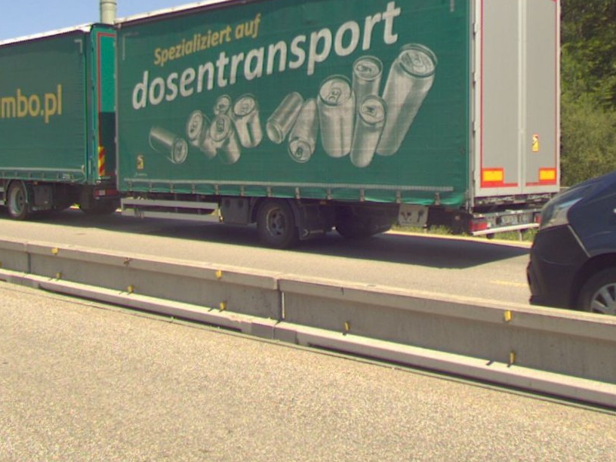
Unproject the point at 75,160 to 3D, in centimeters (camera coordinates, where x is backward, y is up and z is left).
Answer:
(-1532, 139, 472)

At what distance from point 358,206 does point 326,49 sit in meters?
2.26

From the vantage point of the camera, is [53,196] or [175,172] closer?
[175,172]

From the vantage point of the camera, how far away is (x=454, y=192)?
31.2 feet

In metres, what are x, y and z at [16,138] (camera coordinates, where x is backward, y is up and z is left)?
(-16.91, 2.02, 6.54)

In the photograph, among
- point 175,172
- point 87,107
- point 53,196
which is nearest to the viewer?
point 175,172

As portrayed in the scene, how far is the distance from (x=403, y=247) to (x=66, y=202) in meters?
7.53

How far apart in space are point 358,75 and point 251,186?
2701mm

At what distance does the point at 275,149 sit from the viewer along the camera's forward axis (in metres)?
11.5

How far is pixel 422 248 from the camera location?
12.2m

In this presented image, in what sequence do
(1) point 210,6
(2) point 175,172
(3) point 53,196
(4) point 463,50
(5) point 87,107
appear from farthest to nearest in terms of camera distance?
1. (3) point 53,196
2. (5) point 87,107
3. (2) point 175,172
4. (1) point 210,6
5. (4) point 463,50

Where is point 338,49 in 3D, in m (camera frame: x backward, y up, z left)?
(-10.57, 2.52, -0.44)

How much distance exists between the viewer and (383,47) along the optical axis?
1004 centimetres

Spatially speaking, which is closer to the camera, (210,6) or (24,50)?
(210,6)

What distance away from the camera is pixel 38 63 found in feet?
52.6

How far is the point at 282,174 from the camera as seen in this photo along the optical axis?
1143 centimetres

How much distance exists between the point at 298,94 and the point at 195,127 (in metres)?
2.45

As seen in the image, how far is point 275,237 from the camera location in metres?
13.9

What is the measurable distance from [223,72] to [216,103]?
0.53 m

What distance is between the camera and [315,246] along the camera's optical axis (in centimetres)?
1239

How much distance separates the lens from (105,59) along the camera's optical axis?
47.3 feet

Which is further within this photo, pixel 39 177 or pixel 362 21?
pixel 39 177

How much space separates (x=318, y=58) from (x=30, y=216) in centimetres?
871
